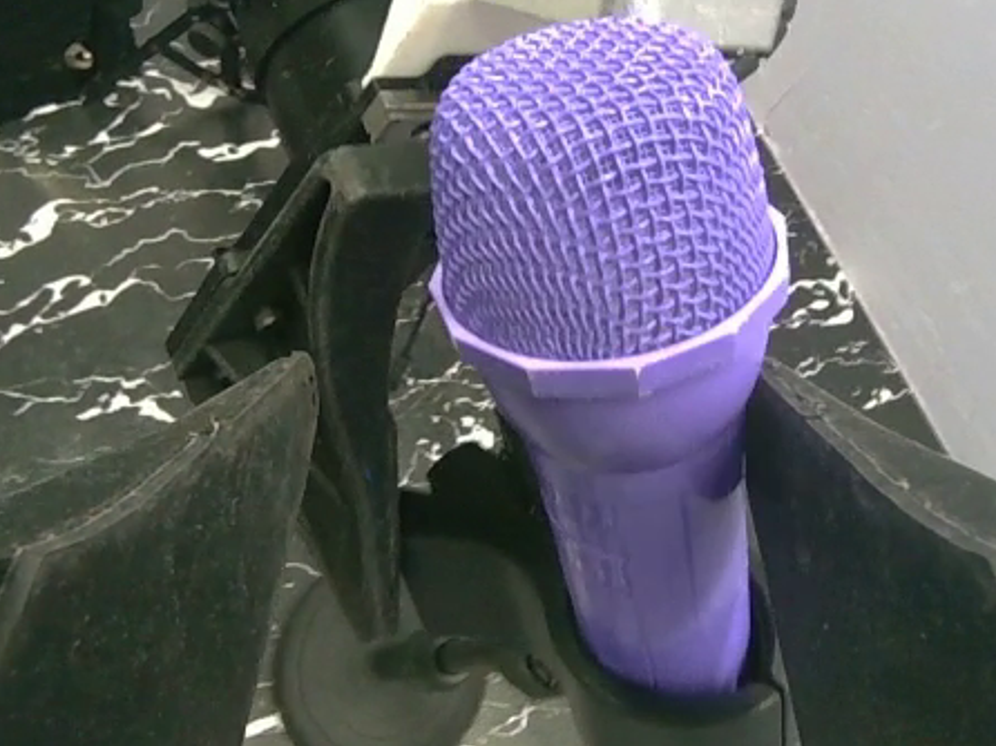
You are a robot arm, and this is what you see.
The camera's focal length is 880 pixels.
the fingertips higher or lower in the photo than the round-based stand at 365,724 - Higher.
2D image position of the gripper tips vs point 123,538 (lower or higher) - Higher.
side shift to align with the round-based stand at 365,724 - Left: 8.4 centimetres.
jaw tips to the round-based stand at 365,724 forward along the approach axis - 2.7 centimetres.
